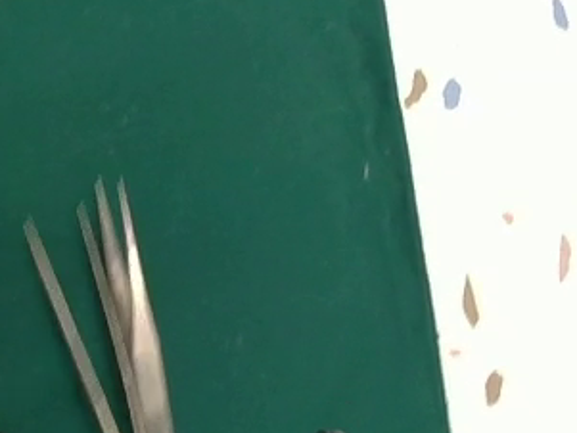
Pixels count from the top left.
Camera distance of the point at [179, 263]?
0.242 metres.

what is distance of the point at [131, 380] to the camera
0.227 metres.

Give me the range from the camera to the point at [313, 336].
0.277 metres.

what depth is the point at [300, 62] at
0.277 metres.

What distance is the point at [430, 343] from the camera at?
0.318 metres.

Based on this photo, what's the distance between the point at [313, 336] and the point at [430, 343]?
0.065 metres.

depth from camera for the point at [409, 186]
0.311 metres.

